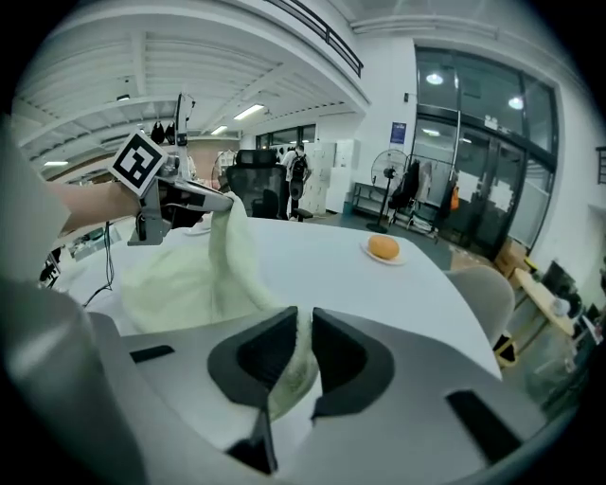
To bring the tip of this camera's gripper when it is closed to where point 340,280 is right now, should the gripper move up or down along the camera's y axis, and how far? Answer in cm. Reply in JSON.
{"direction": "down", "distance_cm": 4.1}

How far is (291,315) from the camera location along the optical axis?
0.092 meters

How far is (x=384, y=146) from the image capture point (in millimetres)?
2388

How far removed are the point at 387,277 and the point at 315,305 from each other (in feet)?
0.665

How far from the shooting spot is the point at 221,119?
3.052m

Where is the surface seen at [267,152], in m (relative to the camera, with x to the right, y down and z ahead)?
(-0.325, -0.747, 1.106)

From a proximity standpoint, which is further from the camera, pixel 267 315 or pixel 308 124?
pixel 308 124

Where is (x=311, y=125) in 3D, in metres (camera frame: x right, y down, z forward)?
(0.175, -3.260, 3.452)

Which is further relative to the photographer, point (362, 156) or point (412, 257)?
point (362, 156)

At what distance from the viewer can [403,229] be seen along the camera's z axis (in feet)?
8.587

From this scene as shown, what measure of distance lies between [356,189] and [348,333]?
3410mm

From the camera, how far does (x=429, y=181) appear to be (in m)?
2.093

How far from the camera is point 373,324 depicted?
7.5 centimetres

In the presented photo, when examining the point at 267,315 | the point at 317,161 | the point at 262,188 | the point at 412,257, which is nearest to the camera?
the point at 267,315

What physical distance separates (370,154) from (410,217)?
159.1 cm

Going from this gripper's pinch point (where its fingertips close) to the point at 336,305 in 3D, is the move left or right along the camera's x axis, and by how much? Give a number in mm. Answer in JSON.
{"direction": "right", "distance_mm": 66}

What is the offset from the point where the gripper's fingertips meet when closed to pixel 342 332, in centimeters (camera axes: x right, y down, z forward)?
(2.8, -0.1, -3.6)

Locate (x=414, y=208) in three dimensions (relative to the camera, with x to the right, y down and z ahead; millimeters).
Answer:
(2365, -651, 2605)

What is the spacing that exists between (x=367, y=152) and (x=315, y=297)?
3.389m

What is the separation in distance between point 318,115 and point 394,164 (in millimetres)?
2304

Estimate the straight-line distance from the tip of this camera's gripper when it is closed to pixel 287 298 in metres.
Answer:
0.162

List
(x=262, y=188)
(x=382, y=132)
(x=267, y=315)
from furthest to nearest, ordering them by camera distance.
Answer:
(x=382, y=132) > (x=262, y=188) > (x=267, y=315)

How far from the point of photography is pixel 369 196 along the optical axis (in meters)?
2.917

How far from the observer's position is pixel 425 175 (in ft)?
6.814

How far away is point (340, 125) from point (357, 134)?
503 mm

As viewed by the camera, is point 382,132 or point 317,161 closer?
point 382,132

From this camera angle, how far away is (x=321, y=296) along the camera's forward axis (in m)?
0.267
